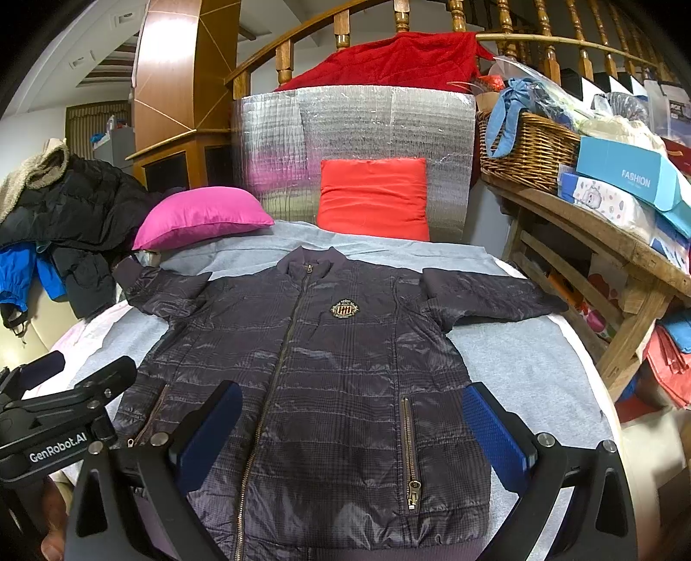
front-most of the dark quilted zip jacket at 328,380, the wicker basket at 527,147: The dark quilted zip jacket
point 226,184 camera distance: 98.3 cm
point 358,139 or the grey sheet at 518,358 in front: The grey sheet at 518,358
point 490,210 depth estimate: 97.5 cm
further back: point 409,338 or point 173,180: Point 173,180
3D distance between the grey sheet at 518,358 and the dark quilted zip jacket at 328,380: 30.4 cm
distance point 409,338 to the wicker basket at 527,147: 60.3 cm
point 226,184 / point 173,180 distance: 24.1 cm
